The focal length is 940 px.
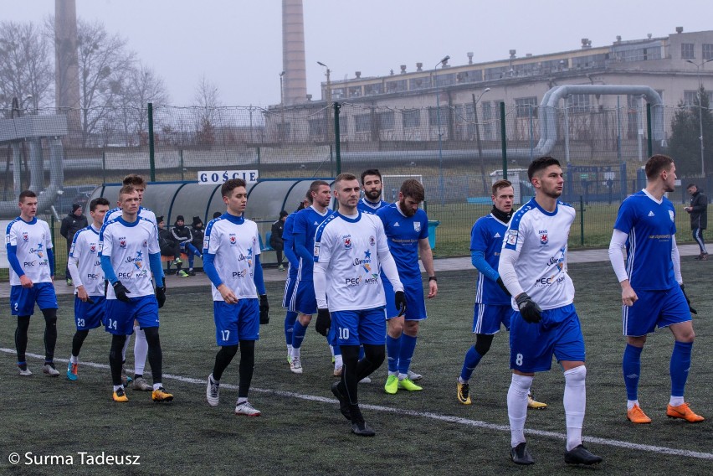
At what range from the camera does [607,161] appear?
97.7 ft

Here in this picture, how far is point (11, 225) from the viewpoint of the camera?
10602mm

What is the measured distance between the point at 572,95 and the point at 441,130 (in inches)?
1227

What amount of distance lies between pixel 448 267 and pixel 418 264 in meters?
14.2

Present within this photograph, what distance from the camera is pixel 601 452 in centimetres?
625

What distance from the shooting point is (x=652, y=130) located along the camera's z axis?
2878 centimetres

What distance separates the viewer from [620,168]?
98.8ft

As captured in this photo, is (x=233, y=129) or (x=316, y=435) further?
(x=233, y=129)

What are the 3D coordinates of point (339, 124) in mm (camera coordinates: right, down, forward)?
(-443, -2928, 24312)

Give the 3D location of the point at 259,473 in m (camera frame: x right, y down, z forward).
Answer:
(-0.61, 1.48, 5.91)

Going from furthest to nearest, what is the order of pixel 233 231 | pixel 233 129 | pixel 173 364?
pixel 233 129 → pixel 173 364 → pixel 233 231

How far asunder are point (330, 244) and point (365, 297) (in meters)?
0.49

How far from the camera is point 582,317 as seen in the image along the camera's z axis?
44.8ft

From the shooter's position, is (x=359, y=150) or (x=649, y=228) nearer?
(x=649, y=228)

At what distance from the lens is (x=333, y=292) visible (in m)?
7.27

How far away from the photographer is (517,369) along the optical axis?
6.17 meters

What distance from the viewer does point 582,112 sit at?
1120 inches

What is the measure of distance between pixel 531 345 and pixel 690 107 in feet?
87.1

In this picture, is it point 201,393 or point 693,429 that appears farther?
point 201,393

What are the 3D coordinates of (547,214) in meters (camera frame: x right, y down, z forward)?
(1.27, -0.15, 6.24)

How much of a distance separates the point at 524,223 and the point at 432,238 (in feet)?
58.6

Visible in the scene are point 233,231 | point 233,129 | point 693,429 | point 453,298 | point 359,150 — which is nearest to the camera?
point 693,429

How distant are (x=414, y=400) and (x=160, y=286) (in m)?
2.64
